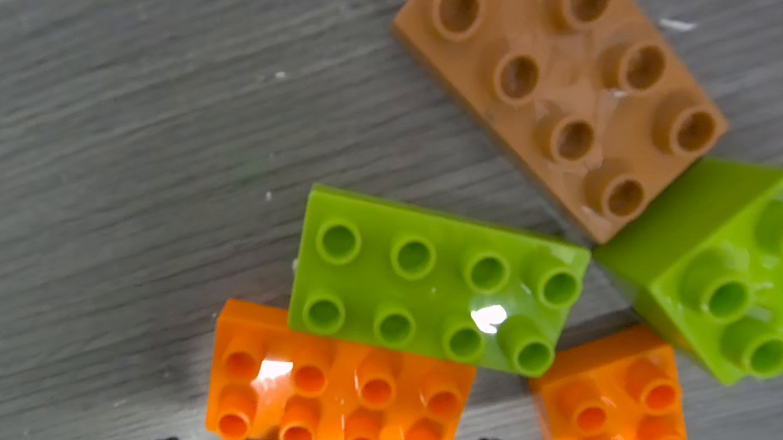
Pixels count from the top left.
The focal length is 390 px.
Input: Treating the image as a 2D array with row 0 at the bottom, is the lime green brick near <426, 283> in a higher-numbered row than the orange rectangular brick near <523, 22>?
Output: no
Input: To drag a selection box from the center of the orange rectangular brick near <523, 22> to the center of the lime green brick near <426, 283> in top-origin pixel coordinates, would the y displacement be negative or positive?
Output: positive
